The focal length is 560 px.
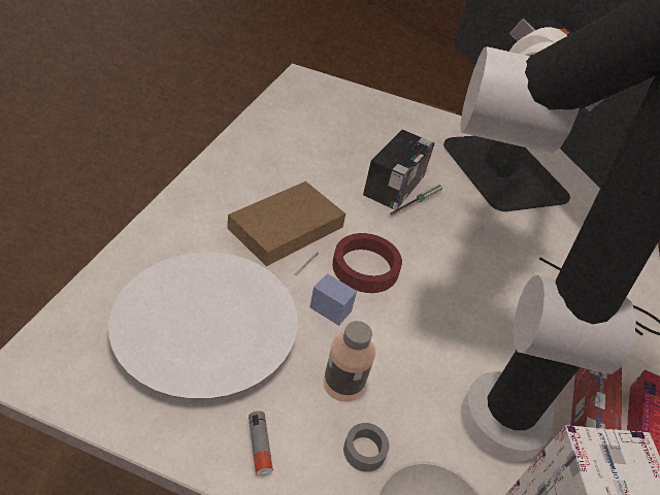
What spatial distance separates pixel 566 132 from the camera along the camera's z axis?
1.579ft

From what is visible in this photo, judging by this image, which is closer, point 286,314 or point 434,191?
point 286,314

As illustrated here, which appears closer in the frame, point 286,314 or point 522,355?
point 522,355

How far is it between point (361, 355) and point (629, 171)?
0.318 meters

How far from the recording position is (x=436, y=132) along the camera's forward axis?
1.139m

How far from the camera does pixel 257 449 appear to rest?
59.0 cm

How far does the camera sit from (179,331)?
0.698m

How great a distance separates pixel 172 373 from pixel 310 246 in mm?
289

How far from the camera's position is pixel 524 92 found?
47.3 cm

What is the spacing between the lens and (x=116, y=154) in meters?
2.350

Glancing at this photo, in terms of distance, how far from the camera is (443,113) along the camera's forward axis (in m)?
1.198

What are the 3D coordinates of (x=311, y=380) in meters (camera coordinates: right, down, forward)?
(-0.022, 0.160, 0.680)

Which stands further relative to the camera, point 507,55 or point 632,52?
point 507,55

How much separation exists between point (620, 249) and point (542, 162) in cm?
69.4

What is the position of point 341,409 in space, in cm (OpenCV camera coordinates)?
(1.4, 18.9, 65.7)

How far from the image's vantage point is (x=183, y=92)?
109.32 inches

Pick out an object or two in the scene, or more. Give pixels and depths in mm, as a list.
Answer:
- screwdriver [421, 197]: 954 mm
- block [332, 299]: 723 mm
- battery [260, 443]: 593 mm

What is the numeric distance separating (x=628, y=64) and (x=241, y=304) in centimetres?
51.3
